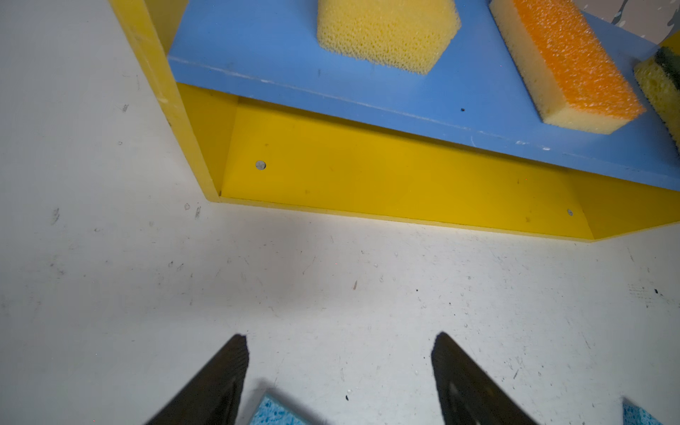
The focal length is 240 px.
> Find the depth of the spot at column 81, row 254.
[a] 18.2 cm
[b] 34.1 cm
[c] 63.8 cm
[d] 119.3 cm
a
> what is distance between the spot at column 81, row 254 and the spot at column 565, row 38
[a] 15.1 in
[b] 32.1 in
a
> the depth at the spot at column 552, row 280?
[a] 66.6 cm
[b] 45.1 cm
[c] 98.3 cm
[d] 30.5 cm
d
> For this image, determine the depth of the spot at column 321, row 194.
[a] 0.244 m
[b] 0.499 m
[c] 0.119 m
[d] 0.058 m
a
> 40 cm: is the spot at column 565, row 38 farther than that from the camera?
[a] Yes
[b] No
b
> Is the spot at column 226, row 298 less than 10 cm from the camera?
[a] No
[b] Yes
a
